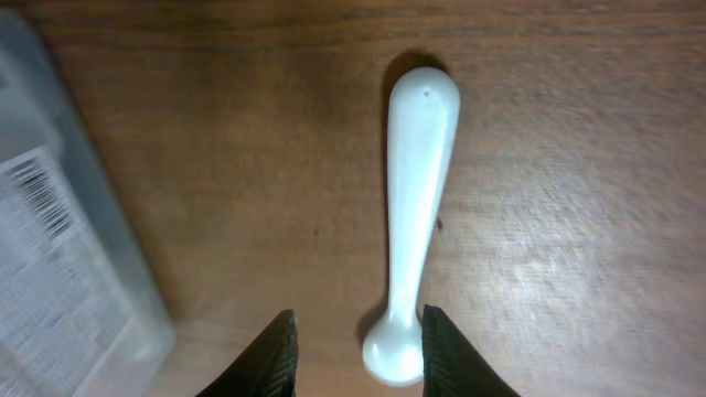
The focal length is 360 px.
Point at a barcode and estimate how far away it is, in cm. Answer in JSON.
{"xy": [30, 178], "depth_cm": 11.1}
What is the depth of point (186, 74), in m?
0.125
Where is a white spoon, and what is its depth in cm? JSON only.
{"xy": [425, 103], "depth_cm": 10.9}
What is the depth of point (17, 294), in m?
0.105
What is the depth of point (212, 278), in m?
0.173
